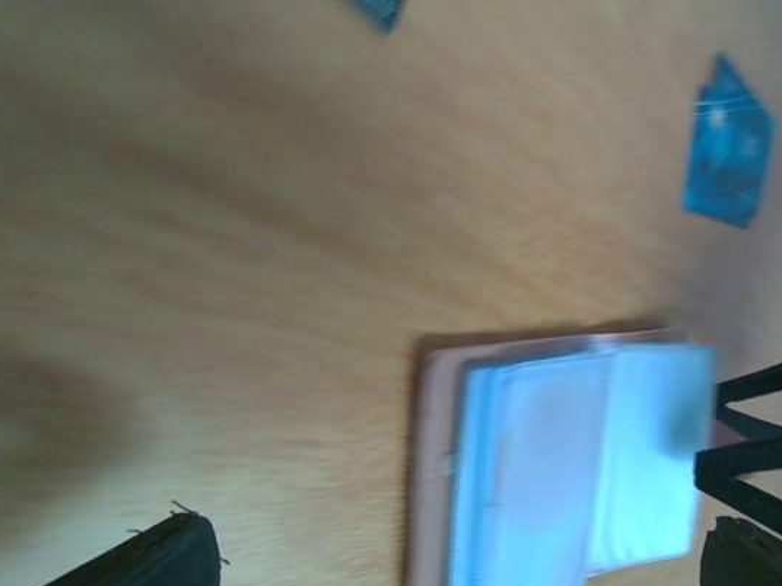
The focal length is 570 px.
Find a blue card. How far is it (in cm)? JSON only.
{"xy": [733, 127], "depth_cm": 27.6}
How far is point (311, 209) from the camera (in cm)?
12.8
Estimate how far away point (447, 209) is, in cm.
15.6
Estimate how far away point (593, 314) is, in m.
0.215
